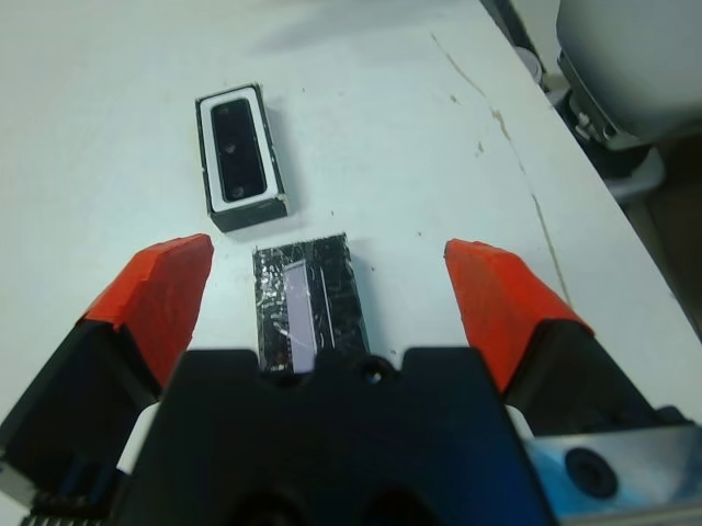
> which is deeper the point at (85, 333) or the point at (592, 313)
(a) the point at (85, 333) (b) the point at (592, 313)
b
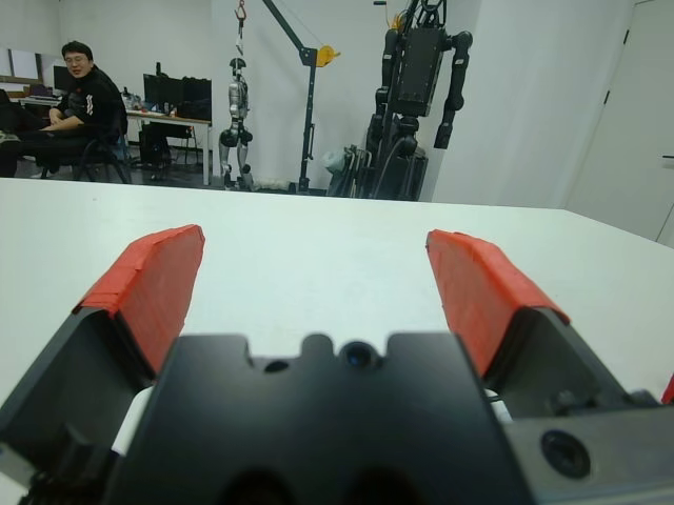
> which is deeper the point at (636, 33) or the point at (586, 328)
(a) the point at (586, 328) (b) the point at (636, 33)
b
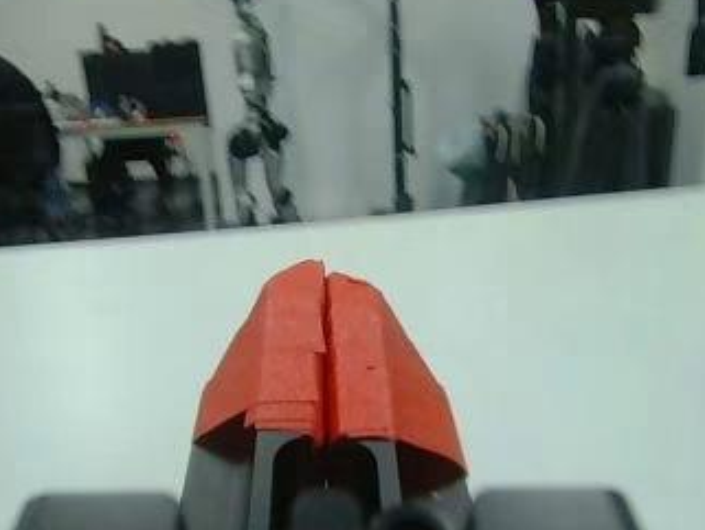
> which is deeper the point at (433, 119) or the point at (532, 254)
(a) the point at (532, 254) (b) the point at (433, 119)
b
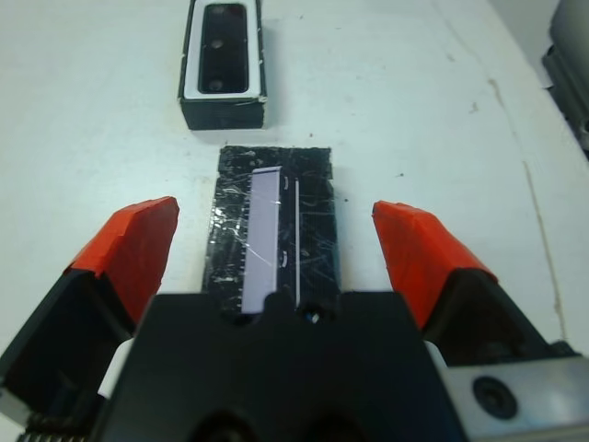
> which is deeper the point at (473, 236) or the point at (104, 66)
(a) the point at (473, 236) (b) the point at (104, 66)
b
